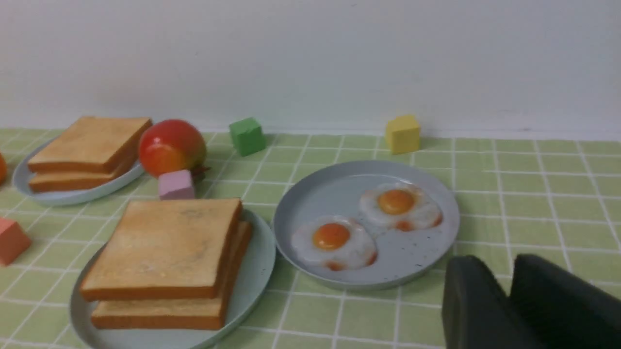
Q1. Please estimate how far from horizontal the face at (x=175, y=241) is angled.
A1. 3 deg

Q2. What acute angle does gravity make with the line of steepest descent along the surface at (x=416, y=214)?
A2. 90 deg

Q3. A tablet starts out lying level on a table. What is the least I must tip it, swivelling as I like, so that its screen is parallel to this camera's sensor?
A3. 54 deg

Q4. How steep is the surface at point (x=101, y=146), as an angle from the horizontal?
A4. 0 deg

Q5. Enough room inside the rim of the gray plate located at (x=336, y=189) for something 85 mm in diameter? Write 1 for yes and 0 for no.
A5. 1

